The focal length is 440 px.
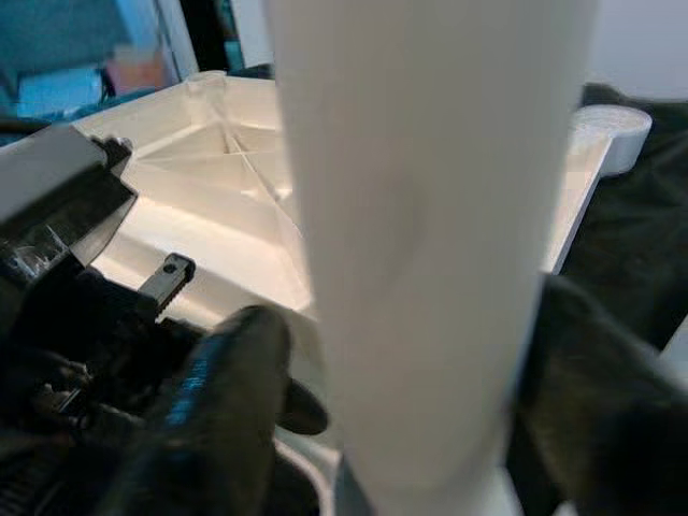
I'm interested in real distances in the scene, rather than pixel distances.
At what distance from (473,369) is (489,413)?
0.01 metres

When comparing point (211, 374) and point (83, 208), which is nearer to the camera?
point (211, 374)

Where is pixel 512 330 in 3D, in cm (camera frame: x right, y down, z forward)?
(2.7, 1.2, 7.0)

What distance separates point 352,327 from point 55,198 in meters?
0.08

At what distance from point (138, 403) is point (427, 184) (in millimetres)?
124

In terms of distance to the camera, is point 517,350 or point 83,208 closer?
point 517,350

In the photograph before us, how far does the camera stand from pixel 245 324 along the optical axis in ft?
0.27

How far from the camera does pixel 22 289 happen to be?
0.09m

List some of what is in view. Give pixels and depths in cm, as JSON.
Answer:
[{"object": "upright leg", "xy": [430, 214], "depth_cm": 5.7}]

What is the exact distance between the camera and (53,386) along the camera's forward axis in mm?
122

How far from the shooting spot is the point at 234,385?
2.67 inches

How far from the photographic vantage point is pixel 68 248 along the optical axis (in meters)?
0.10

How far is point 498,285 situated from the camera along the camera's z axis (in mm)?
65

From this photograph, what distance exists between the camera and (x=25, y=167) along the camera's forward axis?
9.9 cm

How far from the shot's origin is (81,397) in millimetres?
123

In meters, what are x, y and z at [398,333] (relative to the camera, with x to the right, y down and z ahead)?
(0.008, 0.012, 0.065)

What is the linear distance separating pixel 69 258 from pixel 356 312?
7.9 centimetres
